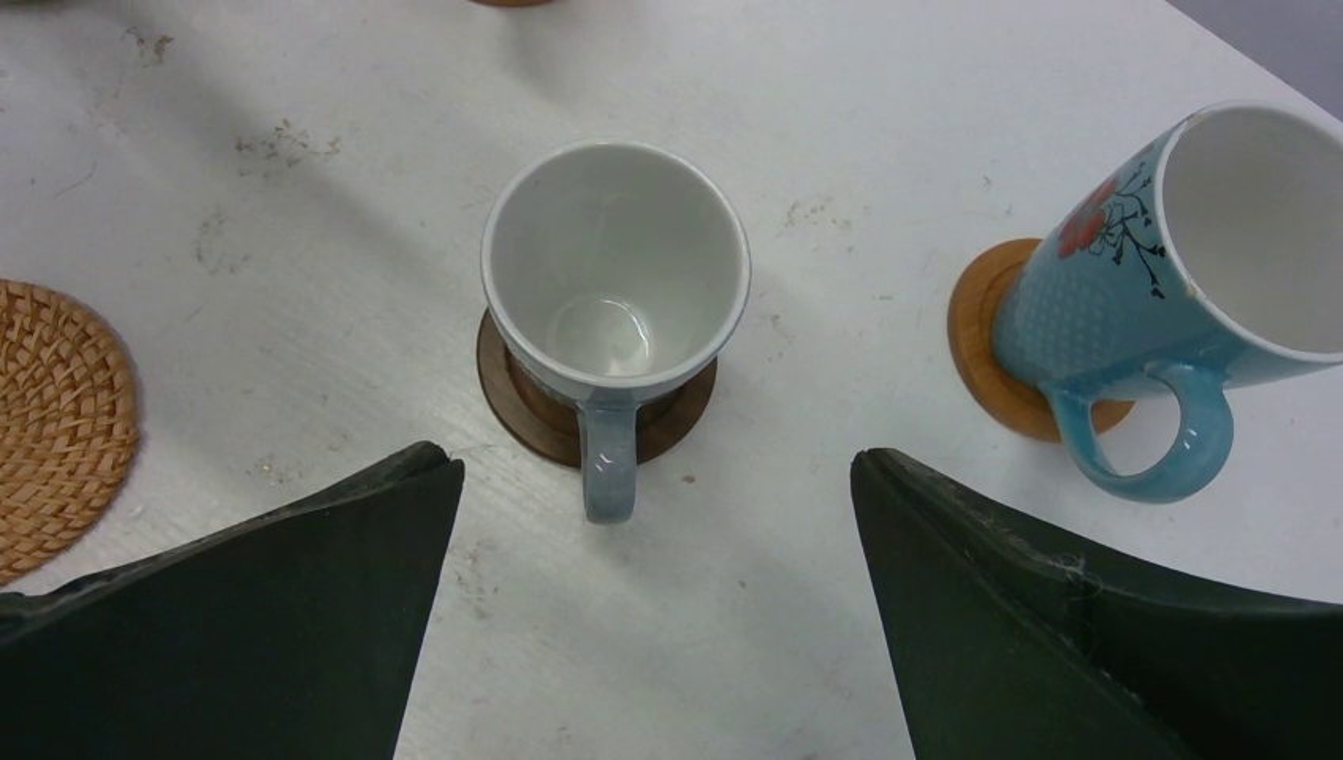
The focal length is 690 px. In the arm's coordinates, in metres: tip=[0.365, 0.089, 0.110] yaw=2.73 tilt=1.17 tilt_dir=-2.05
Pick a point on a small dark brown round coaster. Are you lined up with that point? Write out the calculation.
Small dark brown round coaster: pixel (539, 418)
Where the gripper would land if lowered straight down: (634, 486)
Gap right in the picture ≈ -0.028 m
Gap up in the picture ≈ 0.032 m
Picture right, in the arm's axes = (cos(yaw), sin(yaw)) = (cos(2.73), sin(2.73)) = (-0.916, 0.400)
Picture up, in the arm's axes = (-sin(yaw), cos(yaw)) = (-0.400, -0.916)
Move = gap right × picture right + gap up × picture up = -0.028 × (-0.916, 0.400) + 0.032 × (-0.400, -0.916) = (0.013, -0.041) m
Target = tip + move = (0.365, 0.089) + (0.013, -0.041) = (0.378, 0.048) m
Length of the move = √(0.013² + (-0.041)²) = 0.043 m
Lined up (within 0.02 m)? 0.043 ≥ 0.02, so no
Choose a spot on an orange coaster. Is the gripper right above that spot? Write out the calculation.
Orange coaster: pixel (1009, 399)
Where the gripper would land if lowered straight down: (634, 486)
Gap right in the picture ≈ 0.161 m
Gap up in the picture ≈ 0.046 m
Picture right, in the arm's axes = (cos(yaw), sin(yaw)) = (cos(2.73), sin(2.73)) = (-0.916, 0.400)
Picture up, in the arm's axes = (-sin(yaw), cos(yaw)) = (-0.400, -0.916)
Move = gap right × picture right + gap up × picture up = 0.161 × (-0.916, 0.400) + 0.046 × (-0.400, -0.916) = (-0.166, 0.022) m
Target = tip + move = (0.365, 0.089) + (-0.166, 0.022) = (0.199, 0.111) m
Length of the move = √((-0.166)² + 0.022²) = 0.167 m
Lined up (within 0.02 m)? 0.167 ≥ 0.02, so no
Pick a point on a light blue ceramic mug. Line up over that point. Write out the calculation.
Light blue ceramic mug: pixel (1177, 292)
Where the gripper would land if lowered straight down: (634, 486)
Gap right in the picture ≈ 0.145 m
Gap up in the picture ≈ 0.050 m
Picture right, in the arm's axes = (cos(yaw), sin(yaw)) = (cos(2.73), sin(2.73)) = (-0.916, 0.400)
Picture up, in the arm's axes = (-sin(yaw), cos(yaw)) = (-0.400, -0.916)
Move = gap right × picture right + gap up × picture up = 0.145 × (-0.916, 0.400) + 0.050 × (-0.400, -0.916) = (-0.153, 0.012) m
Target = tip + move = (0.365, 0.089) + (-0.153, 0.012) = (0.212, 0.101) m
Length of the move = √((-0.153)² + 0.012²) = 0.153 m
Lined up to begin with (within 0.02 m)? 0.153 ≥ 0.02, so no
